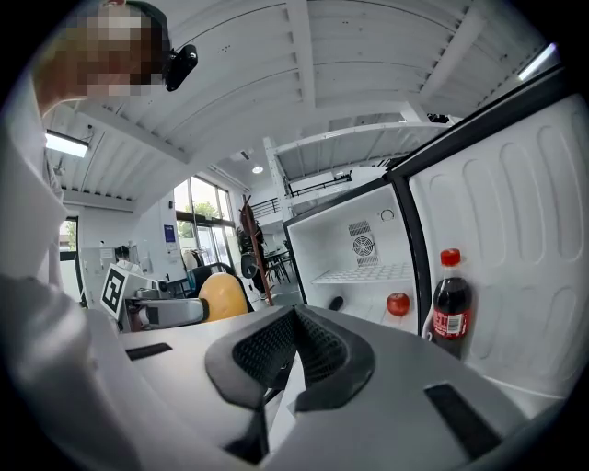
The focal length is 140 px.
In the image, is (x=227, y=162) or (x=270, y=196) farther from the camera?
(x=270, y=196)

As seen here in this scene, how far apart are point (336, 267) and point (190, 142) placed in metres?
2.32

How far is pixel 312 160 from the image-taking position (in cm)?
116.0

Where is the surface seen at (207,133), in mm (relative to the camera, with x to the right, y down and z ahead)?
(-1164, -1378, 1418)

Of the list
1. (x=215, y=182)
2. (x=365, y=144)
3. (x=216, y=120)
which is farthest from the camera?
(x=215, y=182)

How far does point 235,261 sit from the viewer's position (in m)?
5.60

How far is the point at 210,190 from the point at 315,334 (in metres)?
6.31

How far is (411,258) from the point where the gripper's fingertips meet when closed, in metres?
0.26

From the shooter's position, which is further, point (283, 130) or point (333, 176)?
point (333, 176)

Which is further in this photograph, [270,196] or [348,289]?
[270,196]

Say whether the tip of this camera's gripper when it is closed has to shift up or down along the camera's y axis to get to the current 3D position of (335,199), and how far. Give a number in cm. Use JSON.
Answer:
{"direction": "up", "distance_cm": 15.7}

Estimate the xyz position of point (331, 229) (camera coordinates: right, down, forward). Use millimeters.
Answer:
(162, -34, 602)

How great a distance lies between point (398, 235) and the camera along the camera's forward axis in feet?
1.38

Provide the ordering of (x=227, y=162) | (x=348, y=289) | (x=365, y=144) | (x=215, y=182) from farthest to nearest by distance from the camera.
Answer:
1. (x=215, y=182)
2. (x=227, y=162)
3. (x=365, y=144)
4. (x=348, y=289)

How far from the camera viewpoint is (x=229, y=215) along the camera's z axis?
6022 millimetres

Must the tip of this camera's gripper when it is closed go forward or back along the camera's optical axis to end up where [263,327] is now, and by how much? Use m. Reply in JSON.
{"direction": "back", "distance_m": 0.034}

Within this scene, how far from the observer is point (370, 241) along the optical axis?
49.8cm

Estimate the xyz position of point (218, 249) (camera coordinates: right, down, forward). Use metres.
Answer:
(-2.917, 0.480, 4.915)

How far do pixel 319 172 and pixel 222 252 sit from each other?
16.410 feet

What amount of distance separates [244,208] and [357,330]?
125.4cm

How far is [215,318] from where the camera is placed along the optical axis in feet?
0.42

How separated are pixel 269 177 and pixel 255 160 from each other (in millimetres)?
1460

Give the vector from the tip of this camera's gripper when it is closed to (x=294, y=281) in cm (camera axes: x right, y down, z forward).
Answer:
(0.5, 102.6, 315.1)

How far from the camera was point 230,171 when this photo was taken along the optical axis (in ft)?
16.77

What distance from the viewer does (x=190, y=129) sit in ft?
4.03

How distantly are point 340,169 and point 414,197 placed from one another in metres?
1.47

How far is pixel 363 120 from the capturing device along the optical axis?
10.736 feet
